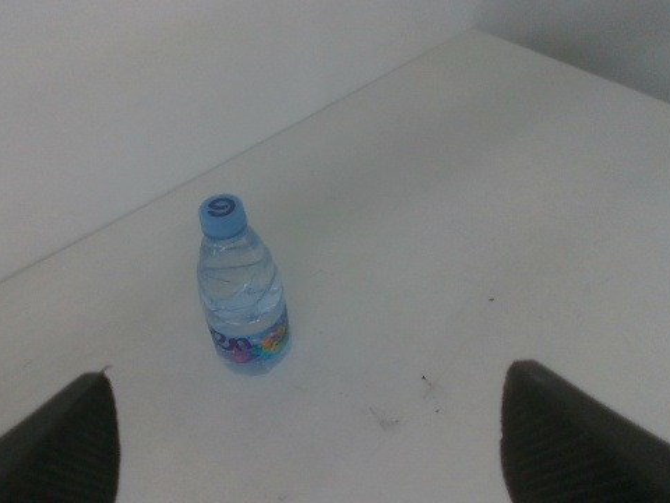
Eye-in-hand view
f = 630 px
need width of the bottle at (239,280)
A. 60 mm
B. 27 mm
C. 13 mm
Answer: A
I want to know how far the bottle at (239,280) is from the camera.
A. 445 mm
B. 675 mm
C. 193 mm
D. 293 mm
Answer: A
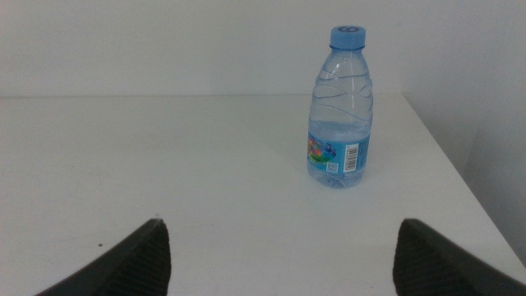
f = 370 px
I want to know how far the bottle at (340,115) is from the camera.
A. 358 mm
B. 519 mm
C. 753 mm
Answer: A
